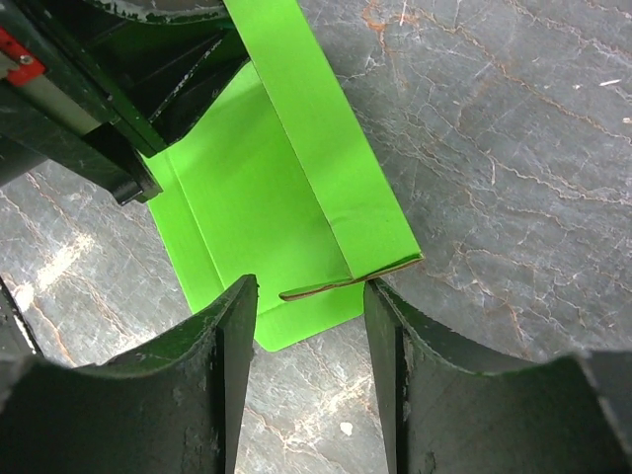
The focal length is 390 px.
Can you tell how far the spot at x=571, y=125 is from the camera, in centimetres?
Close to 17.9 cm.
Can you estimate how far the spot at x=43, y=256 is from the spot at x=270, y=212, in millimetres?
That's roughly 168 mm.
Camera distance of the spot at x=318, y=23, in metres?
Close to 0.214 m.
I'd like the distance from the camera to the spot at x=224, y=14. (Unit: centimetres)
13.7 cm from the camera.
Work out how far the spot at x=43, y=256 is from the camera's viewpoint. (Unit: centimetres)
Roughly 26.1 cm.
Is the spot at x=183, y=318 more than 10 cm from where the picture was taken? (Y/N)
Y
